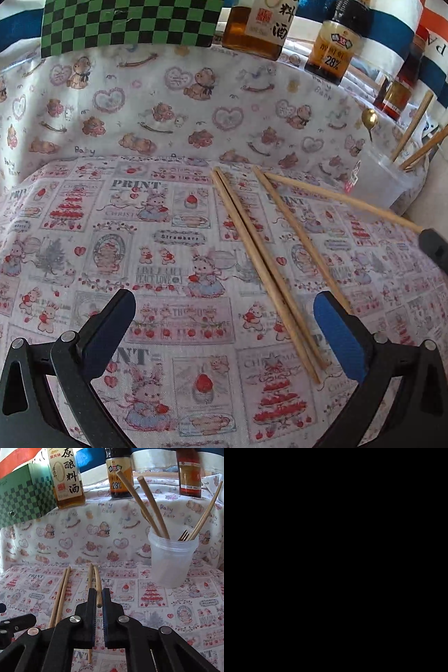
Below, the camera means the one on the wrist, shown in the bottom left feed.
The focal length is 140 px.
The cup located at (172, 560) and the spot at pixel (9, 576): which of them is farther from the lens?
The spot at pixel (9, 576)

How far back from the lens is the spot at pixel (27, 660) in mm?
38 mm

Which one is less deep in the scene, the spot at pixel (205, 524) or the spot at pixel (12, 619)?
The spot at pixel (12, 619)

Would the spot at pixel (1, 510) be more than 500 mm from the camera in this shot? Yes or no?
No

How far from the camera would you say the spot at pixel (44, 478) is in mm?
264 mm

